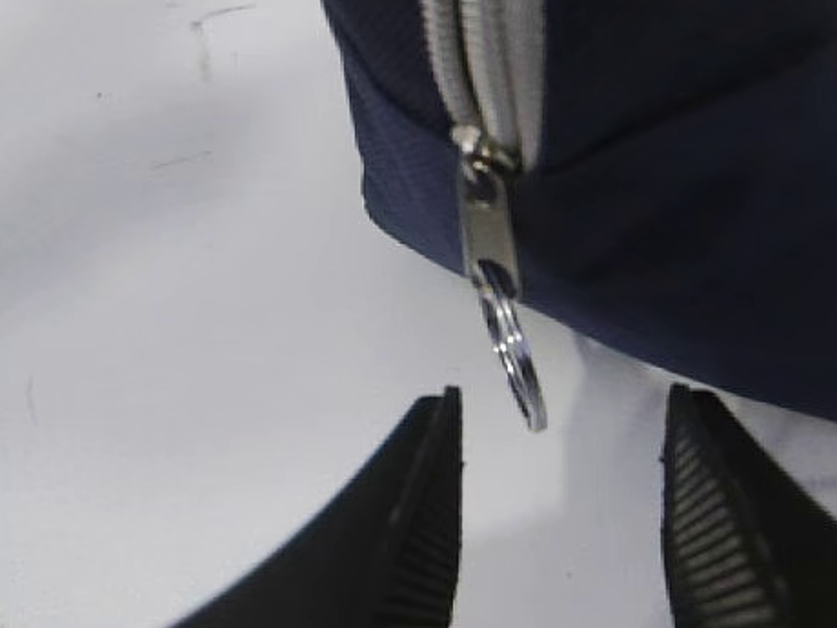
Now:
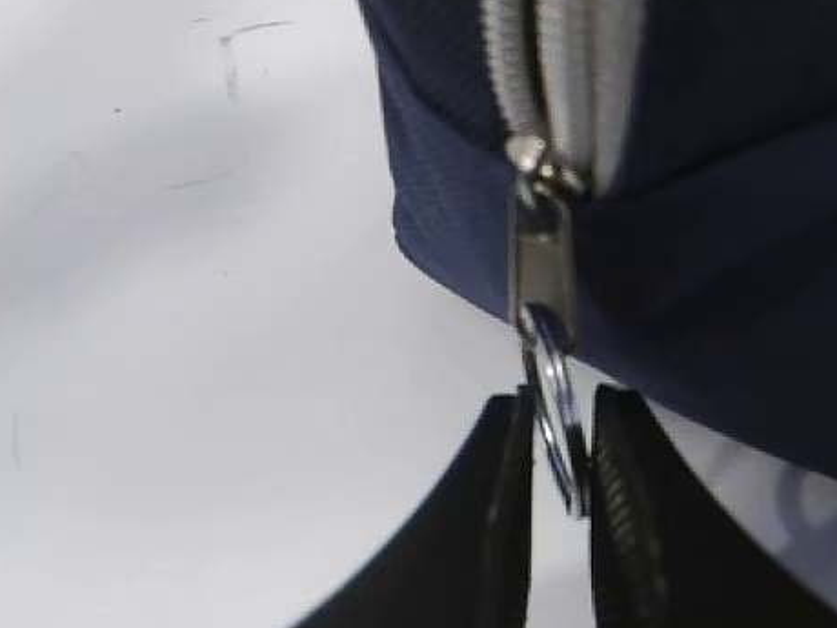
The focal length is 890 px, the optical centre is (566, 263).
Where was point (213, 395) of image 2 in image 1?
[206, 352]
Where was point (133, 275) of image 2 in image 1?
[126, 247]
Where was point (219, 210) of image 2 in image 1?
[200, 185]
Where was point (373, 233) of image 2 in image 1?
[343, 201]
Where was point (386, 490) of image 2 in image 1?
[365, 427]
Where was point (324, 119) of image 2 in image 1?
[293, 96]
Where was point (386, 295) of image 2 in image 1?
[357, 257]
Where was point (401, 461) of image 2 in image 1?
[376, 401]
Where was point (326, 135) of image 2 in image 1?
[296, 112]
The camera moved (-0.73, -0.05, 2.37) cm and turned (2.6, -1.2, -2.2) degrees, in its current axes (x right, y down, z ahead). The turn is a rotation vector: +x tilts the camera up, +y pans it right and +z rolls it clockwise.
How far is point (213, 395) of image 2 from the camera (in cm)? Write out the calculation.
In image 1: (206, 352)
Lens distortion: small
Without the rotation = (206, 352) rotated by (-2.6, 1.2, 2.2) degrees = (222, 379)
Parallax in y = 379 - 395 = -16 px
Pixels from centre = 379 - 263 = 116 px
Depth = (focal length × move down - pixels from centre × move ahead) / parallax = (890 × (-0.05) - 116 × 2.37) / (-16) = (-44.5 - 274.92) / (-16) = -319.42 / (-16) = 20.0 cm
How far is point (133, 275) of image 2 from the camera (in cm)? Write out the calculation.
In image 1: (126, 247)
Lens distortion: small
Without the rotation = (126, 247) rotated by (-2.6, 1.2, 2.2) degrees = (149, 271)
Parallax in x = 149 - 133 = 16 px
Pixels from centre = 149 - 566 = -417 px
Depth = (focal length × move right - pixels from centre × move ahead) / parallax = (890 × (-0.73) - (-417) × 2.37) / 16 = (-649.7 - (-988.29)) / 16 = 338.59 / 16 = 21.2 cm
